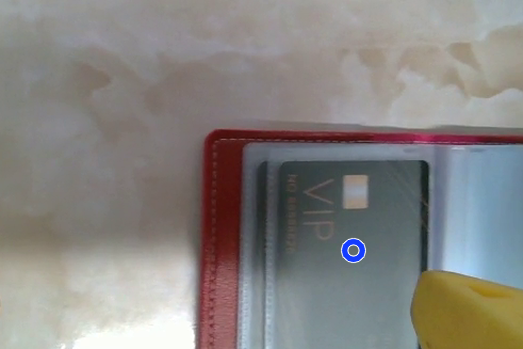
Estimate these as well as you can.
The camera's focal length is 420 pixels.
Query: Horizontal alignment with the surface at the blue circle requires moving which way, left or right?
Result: right
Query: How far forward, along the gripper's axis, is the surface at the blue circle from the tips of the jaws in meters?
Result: 0.045
